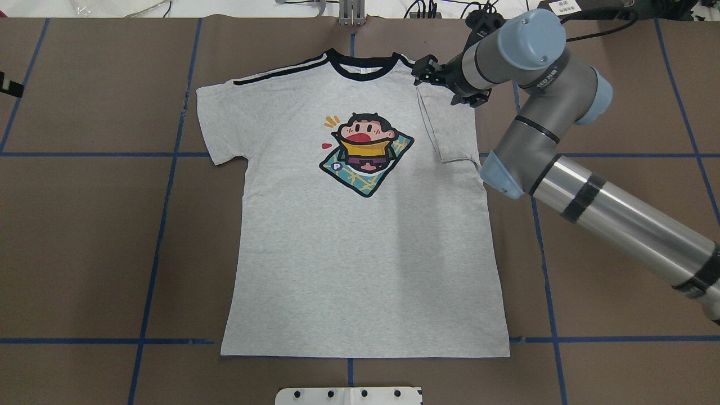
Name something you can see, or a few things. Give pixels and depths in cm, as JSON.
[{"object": "white mounting plate", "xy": [384, 395], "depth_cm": 71.1}]
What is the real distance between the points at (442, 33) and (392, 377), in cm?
83.6
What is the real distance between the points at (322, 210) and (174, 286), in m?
0.33
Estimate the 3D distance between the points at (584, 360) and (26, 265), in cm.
112.0
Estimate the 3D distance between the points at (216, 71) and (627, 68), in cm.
102.7
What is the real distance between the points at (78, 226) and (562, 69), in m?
0.95
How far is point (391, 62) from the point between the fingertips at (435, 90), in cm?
20.9
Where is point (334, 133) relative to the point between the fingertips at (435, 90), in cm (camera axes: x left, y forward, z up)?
21.8, 8.7, -7.5
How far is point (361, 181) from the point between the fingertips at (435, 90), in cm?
24.8
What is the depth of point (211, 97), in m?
0.94
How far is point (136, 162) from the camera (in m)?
0.89
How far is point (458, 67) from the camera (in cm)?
66.2
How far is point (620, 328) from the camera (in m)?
0.77
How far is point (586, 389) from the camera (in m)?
0.73
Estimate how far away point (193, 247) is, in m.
0.82
